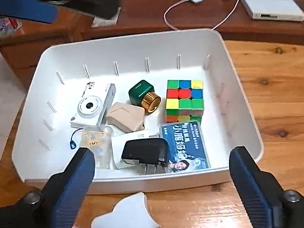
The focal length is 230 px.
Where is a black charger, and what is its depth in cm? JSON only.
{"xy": [145, 150], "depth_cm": 27.8}
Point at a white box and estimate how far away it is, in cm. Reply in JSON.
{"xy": [272, 6], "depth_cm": 104.8}
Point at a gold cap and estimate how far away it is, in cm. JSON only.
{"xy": [151, 102], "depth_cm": 35.9}
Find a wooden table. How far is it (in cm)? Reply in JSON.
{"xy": [288, 124], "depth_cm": 34.9}
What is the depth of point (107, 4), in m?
0.111
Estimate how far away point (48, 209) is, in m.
0.067
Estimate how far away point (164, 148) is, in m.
0.278
